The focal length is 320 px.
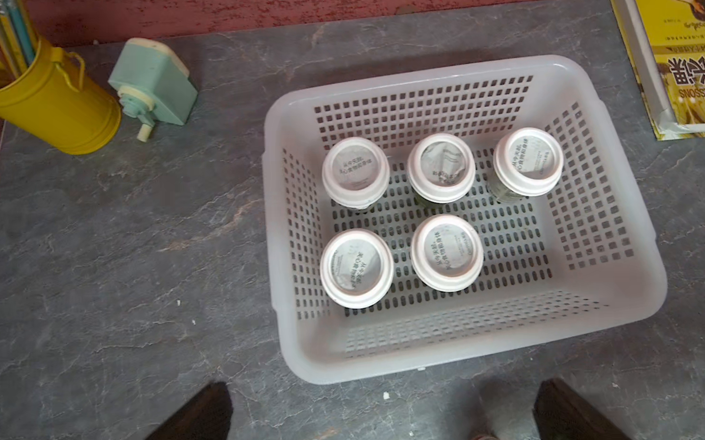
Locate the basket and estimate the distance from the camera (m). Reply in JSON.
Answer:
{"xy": [469, 347], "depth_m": 0.261}

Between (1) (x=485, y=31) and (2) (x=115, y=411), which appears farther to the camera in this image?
(1) (x=485, y=31)

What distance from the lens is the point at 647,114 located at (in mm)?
411

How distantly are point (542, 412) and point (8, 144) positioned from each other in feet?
2.15

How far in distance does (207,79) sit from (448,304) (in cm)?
44.1

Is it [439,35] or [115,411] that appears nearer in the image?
[115,411]

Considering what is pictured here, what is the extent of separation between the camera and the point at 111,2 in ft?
1.55

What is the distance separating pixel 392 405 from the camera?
1.145ft

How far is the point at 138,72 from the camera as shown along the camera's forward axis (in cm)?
39.1

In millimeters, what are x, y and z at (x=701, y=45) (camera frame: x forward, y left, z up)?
(391, -487, 229)

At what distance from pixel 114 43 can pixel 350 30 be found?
353 millimetres

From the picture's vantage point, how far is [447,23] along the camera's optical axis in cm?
47.4

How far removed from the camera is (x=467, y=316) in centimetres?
32.7

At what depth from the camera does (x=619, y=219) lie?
0.960 feet

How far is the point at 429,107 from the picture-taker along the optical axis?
361 millimetres

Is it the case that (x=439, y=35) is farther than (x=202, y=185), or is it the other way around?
(x=439, y=35)

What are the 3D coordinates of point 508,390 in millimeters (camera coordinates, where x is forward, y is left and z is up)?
(343, -175, -178)

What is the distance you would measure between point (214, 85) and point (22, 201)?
0.27 meters
